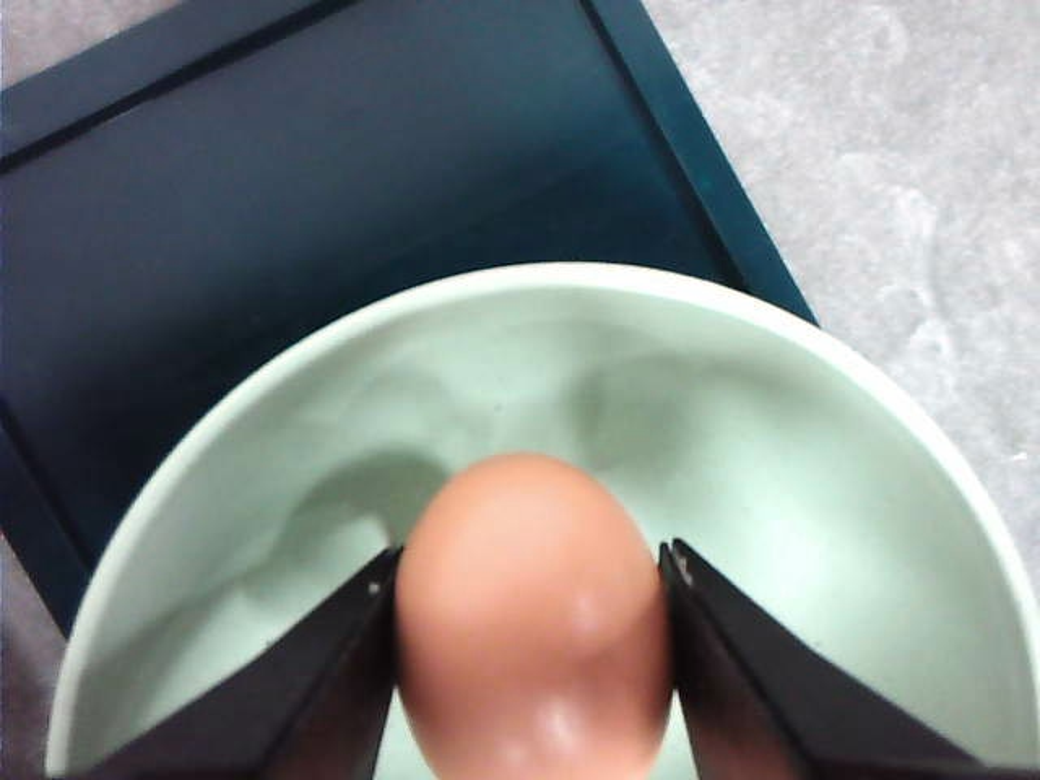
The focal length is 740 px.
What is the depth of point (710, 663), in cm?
9.5
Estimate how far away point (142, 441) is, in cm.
14.9
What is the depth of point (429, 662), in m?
0.101
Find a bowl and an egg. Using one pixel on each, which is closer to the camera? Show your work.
Bowl: pixel (741, 431), depth ≈ 12.7 cm
Egg: pixel (532, 618), depth ≈ 9.7 cm
Depths: 9.7 < 12.7
Closer to the camera: egg
